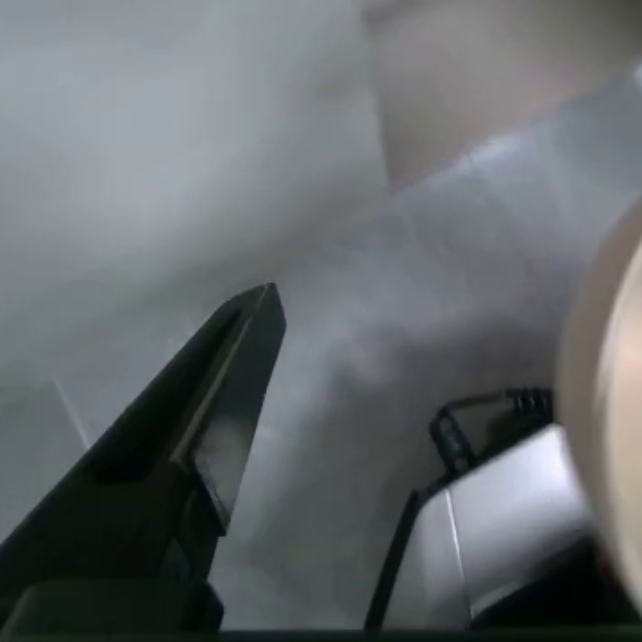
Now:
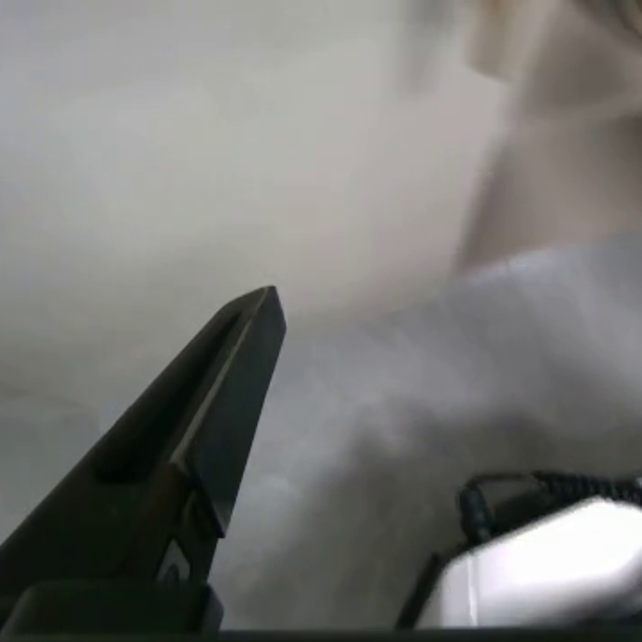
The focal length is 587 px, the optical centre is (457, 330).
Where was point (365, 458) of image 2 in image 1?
[345, 394]
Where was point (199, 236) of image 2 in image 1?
[12, 194]
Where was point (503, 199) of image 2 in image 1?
[443, 82]
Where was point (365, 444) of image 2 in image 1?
[342, 380]
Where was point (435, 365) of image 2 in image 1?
[403, 284]
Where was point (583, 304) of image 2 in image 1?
[558, 190]
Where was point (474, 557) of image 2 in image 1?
[451, 493]
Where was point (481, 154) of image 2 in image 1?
[348, 25]
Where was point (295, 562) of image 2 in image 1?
[291, 508]
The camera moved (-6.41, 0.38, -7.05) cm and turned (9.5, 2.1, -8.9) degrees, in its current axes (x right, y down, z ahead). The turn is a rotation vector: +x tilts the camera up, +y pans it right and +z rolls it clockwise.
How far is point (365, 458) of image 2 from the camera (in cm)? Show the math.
Same point in image 1: (345, 394)
Lens distortion: small
With the camera's turn undone = (345, 394) rotated by (-9.5, -2.1, 8.9) degrees = (302, 475)
Disparity in x = 302 - 365 = -63 px
Pixels from centre = 302 - 457 = -155 px
Depth = (focal length * move right - pixels from centre * move ahead) / disparity = (587 * (-6.41) - (-155) * (-7.05)) / (-63) = (-3762.67 - 1092.75) / (-63) = -4855.42 / (-63) = 77.1 cm
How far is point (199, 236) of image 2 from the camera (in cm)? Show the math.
Same point in image 1: (12, 194)
Lens distortion: too large to triangulate
Estimated depth ≈ 36.3 cm
